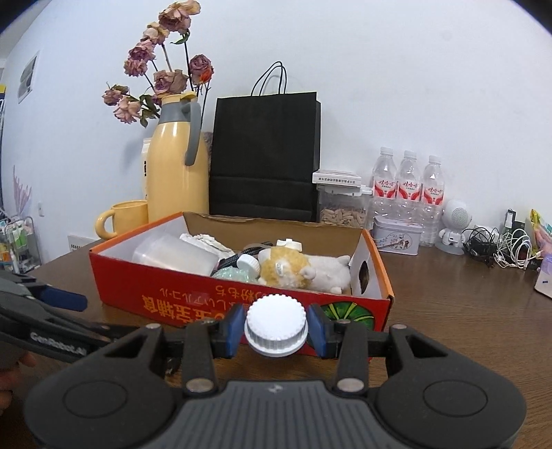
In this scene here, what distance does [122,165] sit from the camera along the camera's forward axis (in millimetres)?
796

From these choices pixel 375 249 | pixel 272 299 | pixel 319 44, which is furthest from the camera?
pixel 319 44

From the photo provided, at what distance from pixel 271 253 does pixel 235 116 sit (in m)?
0.44

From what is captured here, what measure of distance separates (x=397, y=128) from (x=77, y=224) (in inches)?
53.74

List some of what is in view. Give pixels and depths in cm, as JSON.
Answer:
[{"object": "white screw cap", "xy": [242, 265], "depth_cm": 27.8}, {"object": "fluffy yellow-and-white plush toy", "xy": [296, 271], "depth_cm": 24.7}, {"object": "white ribbed bottle cap", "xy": [276, 327], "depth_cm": 13.2}, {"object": "red cardboard box", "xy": [179, 294], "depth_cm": 22.6}]

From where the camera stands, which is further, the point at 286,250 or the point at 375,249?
the point at 375,249

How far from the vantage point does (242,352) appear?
0.22 metres

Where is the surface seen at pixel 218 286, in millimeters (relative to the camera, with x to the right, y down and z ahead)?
(-48, 32, 212)

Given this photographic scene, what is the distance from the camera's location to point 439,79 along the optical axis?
0.46 meters

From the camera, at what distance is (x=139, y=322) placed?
248mm

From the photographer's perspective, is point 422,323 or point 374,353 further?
point 422,323

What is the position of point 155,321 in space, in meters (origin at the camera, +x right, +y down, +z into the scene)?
(-0.134, 0.080, 0.254)

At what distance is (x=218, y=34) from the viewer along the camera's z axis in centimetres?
56.1

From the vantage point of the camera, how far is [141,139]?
2.441ft

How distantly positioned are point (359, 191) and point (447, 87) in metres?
0.42

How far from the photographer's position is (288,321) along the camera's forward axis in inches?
5.34

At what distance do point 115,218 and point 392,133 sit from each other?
0.69 metres

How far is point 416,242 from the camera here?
19.38 inches
